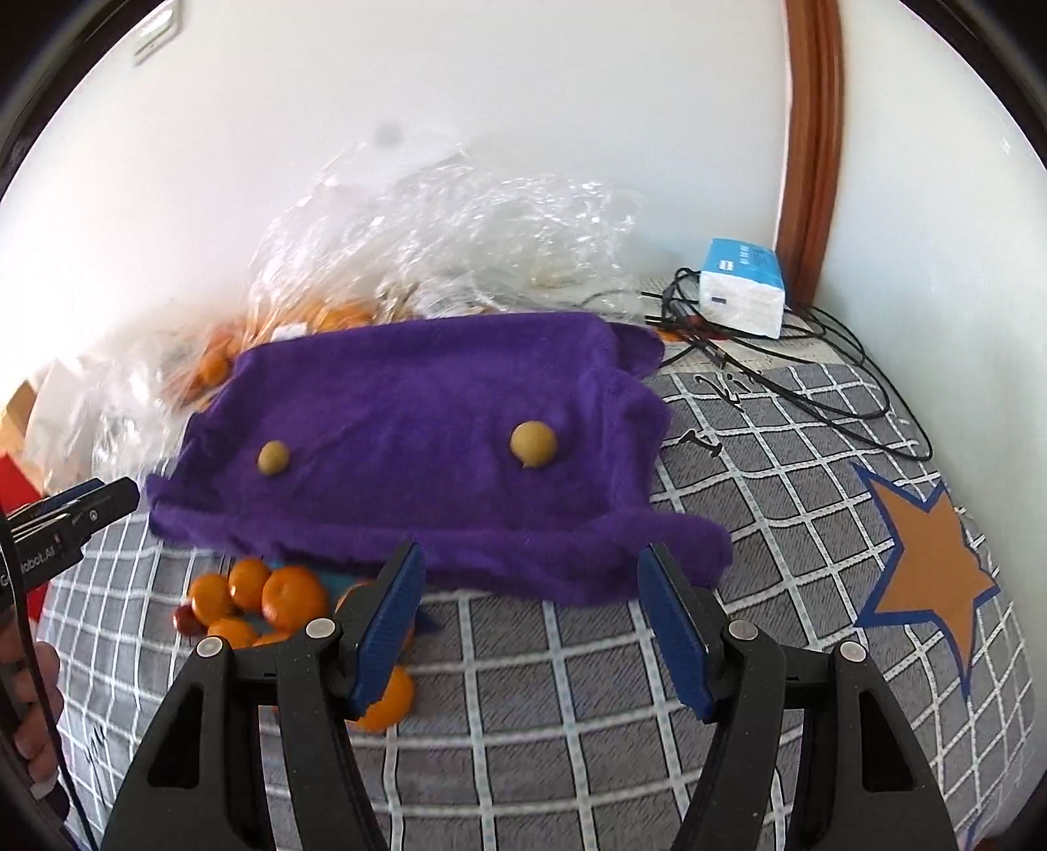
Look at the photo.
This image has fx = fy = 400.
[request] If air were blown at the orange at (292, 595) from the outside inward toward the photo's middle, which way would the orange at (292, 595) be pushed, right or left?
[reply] right
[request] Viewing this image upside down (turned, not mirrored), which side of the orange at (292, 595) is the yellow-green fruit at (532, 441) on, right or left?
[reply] left
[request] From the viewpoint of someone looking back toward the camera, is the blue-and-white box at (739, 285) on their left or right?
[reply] left
